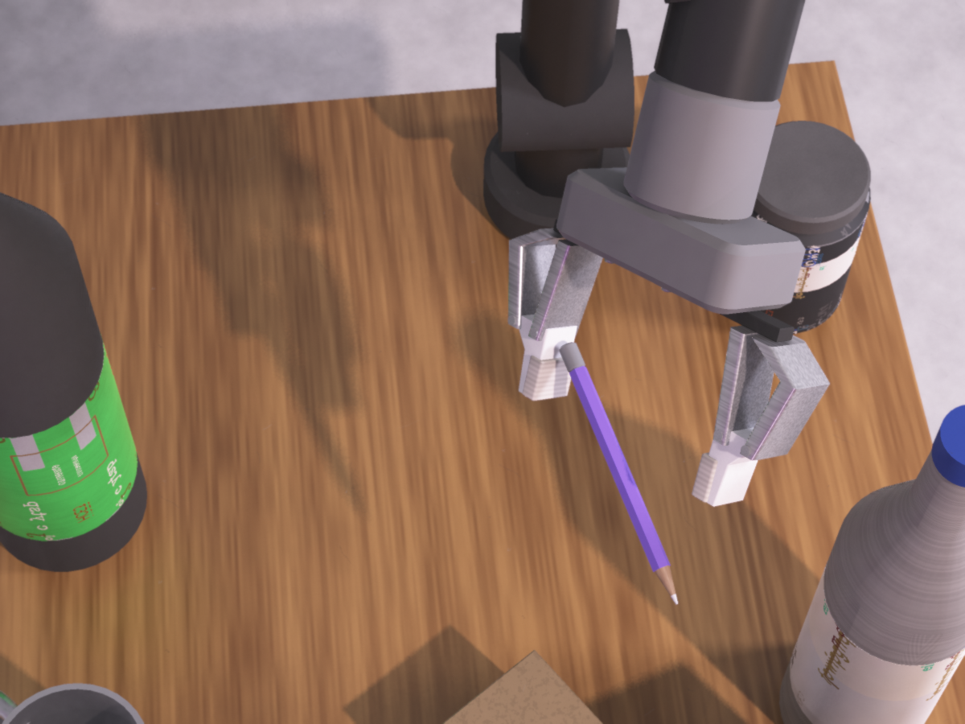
1. I want the one farther from the camera, pixel (x=482, y=252) or the pencil @ (x=618, y=466).
That's pixel (x=482, y=252).
2. I want the one farther from the camera, pixel (x=93, y=553) or pixel (x=243, y=138).
That's pixel (x=243, y=138).
3. I want the one farther from the camera, pixel (x=142, y=74) or pixel (x=844, y=175).
That's pixel (x=142, y=74).
4. How far is the pencil @ (x=618, y=466) from pixel (x=844, y=175)? No need to be exact.
Best guess: 30 centimetres.
5. From this vantage point, how far off is pixel (x=134, y=413)? No need to be exact.
Its depth is about 113 centimetres.
6. Can you estimate how far pixel (x=243, y=138) is from pixel (x=134, y=413)? No need to be exact.
Best guess: 21 centimetres.
7. Distance of pixel (x=402, y=523) from the lens? No need to be exact.
I'd say 110 centimetres.
